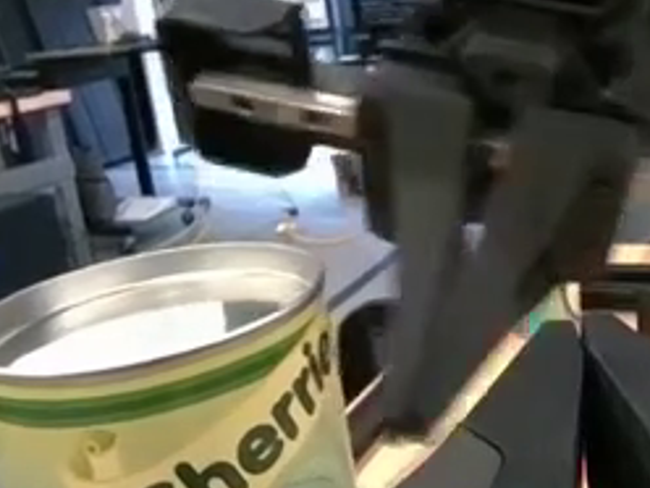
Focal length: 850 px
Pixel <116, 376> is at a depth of 6.4 inches.
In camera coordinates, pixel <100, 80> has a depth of 162.2 inches.
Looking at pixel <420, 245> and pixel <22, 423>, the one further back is pixel <420, 245>.
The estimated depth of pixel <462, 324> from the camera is 7.4 inches.
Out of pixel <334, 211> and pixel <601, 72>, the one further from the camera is pixel <334, 211>.
